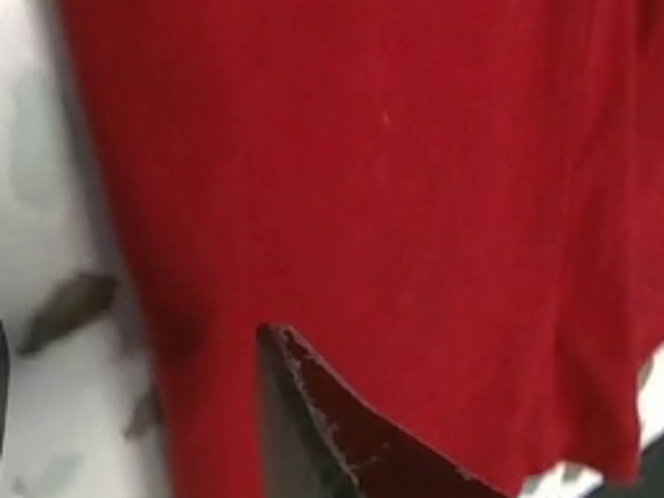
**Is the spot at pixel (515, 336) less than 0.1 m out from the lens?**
no

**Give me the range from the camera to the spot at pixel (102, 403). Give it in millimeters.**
about 168 mm

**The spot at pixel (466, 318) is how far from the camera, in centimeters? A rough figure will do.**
about 23 cm

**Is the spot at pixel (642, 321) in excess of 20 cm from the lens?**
yes

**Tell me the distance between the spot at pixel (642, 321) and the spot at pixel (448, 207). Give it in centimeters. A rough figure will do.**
about 10 cm

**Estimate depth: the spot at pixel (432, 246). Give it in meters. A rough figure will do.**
about 0.21 m

